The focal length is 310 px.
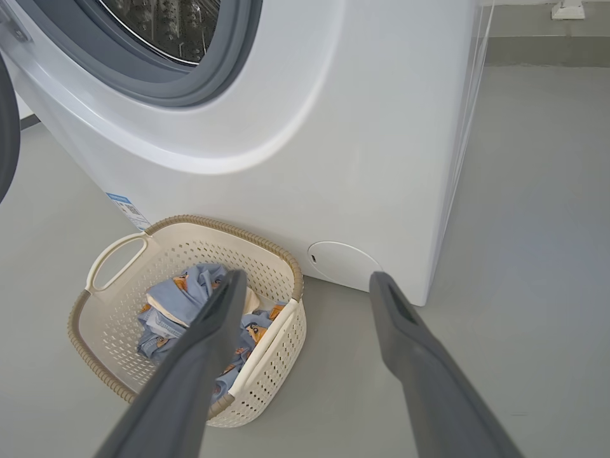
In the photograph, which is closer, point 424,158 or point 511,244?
point 424,158

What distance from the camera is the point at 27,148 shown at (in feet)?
3.843

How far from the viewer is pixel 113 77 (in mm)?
369

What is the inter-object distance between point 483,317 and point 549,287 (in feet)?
0.350

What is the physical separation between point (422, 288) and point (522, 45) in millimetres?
755

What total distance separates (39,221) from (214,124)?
78.3cm

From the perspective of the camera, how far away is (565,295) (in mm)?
433

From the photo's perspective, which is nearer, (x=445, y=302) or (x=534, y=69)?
(x=445, y=302)

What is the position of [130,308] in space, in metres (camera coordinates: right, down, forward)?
(-0.263, 0.121, 0.473)

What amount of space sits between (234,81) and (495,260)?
448mm

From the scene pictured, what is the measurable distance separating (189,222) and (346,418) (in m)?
0.346

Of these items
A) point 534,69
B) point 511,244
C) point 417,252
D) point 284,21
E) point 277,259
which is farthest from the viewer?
point 534,69

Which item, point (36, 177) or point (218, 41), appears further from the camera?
point (36, 177)

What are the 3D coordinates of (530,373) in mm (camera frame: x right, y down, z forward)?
(272, 175, 382)

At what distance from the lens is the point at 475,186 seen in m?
0.591

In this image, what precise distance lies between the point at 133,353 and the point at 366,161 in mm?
421

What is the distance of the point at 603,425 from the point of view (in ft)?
1.093

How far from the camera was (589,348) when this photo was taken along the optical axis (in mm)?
386

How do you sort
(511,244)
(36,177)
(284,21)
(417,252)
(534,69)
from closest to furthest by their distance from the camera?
(284,21) < (417,252) < (511,244) < (534,69) < (36,177)

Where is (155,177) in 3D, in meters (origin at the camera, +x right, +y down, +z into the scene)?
(-0.218, -0.076, 0.461)

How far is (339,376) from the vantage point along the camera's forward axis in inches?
16.88

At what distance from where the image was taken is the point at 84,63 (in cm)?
37.0

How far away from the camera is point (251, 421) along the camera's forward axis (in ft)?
1.340
